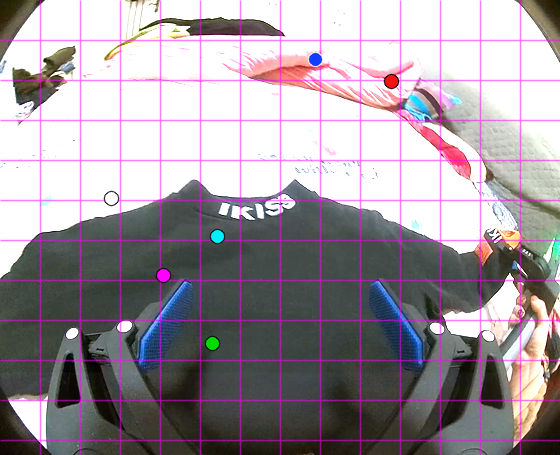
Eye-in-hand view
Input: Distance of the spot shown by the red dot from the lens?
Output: 0.993m.
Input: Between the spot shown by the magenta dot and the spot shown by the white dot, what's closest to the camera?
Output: The spot shown by the magenta dot.
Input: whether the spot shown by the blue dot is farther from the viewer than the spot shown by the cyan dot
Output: Yes.
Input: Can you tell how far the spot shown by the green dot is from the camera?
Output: 0.134m.
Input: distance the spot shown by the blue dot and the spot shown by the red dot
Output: 0.638m.
